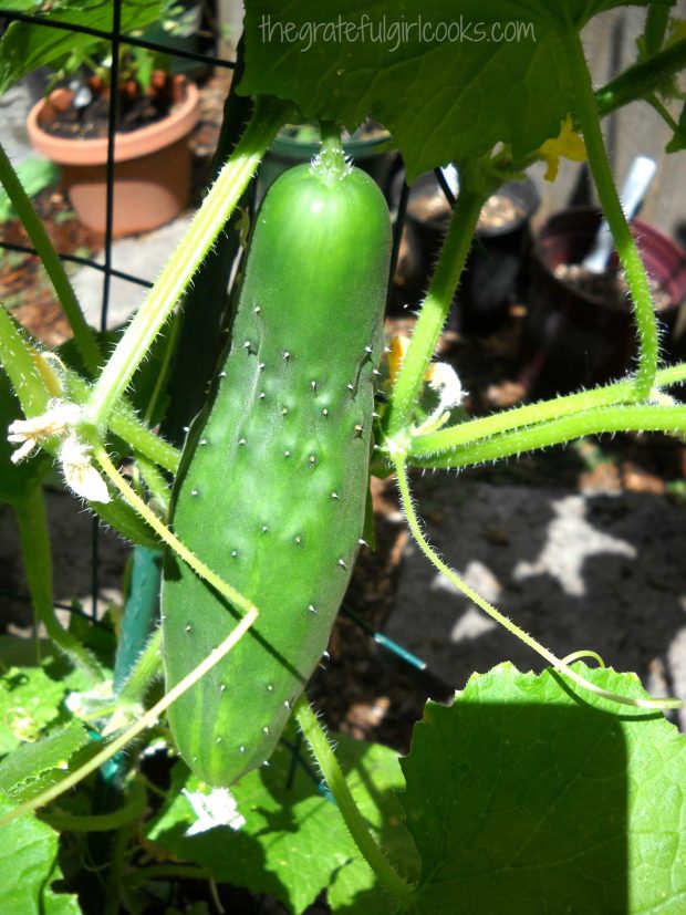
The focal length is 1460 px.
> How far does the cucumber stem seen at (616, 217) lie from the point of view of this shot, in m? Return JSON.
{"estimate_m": 0.381}
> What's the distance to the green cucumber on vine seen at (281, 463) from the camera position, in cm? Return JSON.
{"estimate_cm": 37.7}
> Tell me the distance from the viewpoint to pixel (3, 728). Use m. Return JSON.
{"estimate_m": 0.435}
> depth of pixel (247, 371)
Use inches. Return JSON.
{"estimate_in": 14.9}
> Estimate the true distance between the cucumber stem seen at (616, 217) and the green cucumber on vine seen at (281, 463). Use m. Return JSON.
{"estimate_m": 0.109}
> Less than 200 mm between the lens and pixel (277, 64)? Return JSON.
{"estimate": false}
